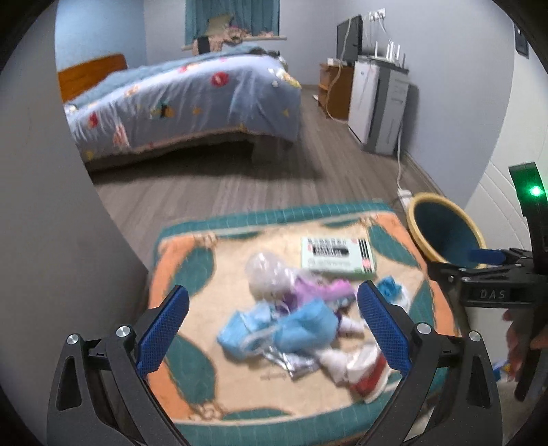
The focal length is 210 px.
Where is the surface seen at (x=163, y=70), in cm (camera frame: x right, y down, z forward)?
(-71.0, -99.0, 93.0)

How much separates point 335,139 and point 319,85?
88.9 cm

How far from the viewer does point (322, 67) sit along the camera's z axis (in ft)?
5.043

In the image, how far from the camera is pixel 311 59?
240.6cm

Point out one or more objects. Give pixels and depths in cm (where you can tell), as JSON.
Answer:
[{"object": "white cabinet", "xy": [363, 103], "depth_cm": 106.3}, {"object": "bed", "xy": [185, 103], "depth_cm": 78.3}, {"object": "crumpled clear plastic bag", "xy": [265, 274]}]

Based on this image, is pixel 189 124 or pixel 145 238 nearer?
pixel 145 238

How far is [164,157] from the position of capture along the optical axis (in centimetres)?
112.5

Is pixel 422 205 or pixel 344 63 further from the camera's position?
pixel 344 63

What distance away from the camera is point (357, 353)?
0.741 feet

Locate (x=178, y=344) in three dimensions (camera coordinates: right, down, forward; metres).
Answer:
(-0.140, 0.173, 0.251)

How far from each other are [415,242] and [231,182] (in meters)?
0.776

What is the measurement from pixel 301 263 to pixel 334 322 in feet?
0.393

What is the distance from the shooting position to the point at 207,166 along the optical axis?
1.024m

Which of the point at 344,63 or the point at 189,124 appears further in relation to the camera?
the point at 344,63

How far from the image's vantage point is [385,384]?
0.196 m

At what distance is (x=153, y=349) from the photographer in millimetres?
65

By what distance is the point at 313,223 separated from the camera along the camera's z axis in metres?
0.411

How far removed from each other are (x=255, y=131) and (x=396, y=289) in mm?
797
